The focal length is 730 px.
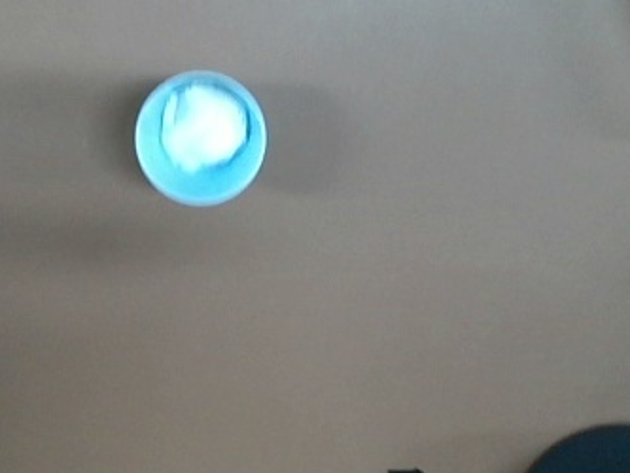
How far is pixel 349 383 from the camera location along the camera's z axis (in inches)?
22.35

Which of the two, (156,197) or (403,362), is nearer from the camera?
(156,197)

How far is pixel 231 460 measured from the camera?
57.9cm

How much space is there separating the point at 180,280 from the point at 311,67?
0.585 ft

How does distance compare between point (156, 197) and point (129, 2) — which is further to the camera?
point (156, 197)

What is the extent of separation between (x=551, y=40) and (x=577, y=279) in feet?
0.569

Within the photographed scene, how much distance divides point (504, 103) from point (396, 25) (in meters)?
0.092

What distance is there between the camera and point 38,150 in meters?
0.489

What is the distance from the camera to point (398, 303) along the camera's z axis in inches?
21.71

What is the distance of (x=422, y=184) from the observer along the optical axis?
1.725ft

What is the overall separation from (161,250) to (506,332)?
10.32 inches

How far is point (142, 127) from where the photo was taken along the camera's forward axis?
1.503 feet

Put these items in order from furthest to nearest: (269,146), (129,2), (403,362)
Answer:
(403,362)
(269,146)
(129,2)

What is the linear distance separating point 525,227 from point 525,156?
0.052 m

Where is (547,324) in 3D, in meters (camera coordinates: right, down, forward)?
(0.170, 0.065, 0.569)

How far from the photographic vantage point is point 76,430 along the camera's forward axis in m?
0.557

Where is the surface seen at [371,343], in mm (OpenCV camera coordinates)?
(40, 79, 559)

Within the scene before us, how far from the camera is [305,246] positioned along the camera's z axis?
0.531 m

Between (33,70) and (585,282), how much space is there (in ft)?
1.381

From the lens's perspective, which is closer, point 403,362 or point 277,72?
point 277,72

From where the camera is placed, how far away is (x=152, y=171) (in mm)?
460

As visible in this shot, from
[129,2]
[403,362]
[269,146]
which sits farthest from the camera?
[403,362]

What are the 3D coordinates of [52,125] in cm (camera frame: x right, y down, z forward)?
(-18.1, -7.7, 48.5)
